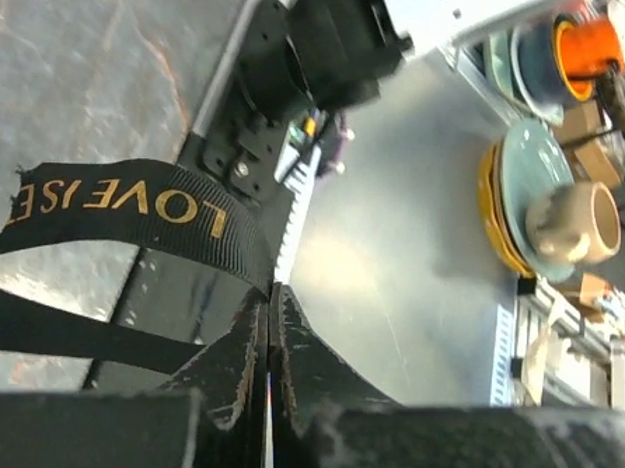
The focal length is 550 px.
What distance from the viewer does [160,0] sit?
43.3cm

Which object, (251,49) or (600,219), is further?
(600,219)

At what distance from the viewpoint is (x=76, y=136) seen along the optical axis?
0.364 metres

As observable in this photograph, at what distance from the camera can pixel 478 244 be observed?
2.322ft

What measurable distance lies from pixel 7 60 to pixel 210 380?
341 millimetres

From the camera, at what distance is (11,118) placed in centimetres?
33.5

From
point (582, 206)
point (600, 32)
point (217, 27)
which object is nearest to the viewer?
point (217, 27)

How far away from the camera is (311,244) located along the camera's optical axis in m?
0.500

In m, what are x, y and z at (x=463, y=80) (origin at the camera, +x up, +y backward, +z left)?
(0.210, -0.761, -0.205)

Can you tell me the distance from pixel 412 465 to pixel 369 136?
22.57 inches

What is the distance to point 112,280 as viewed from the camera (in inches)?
14.35

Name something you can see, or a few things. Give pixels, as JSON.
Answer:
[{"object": "ribbon", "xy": [121, 199]}]

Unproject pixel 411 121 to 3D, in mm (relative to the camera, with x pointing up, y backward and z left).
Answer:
(133, -653, -115)

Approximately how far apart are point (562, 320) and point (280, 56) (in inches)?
22.68

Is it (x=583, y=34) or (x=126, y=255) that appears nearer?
(x=126, y=255)

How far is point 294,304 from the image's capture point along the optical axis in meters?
0.127

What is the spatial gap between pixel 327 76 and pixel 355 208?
194 millimetres

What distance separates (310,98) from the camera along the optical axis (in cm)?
43.8
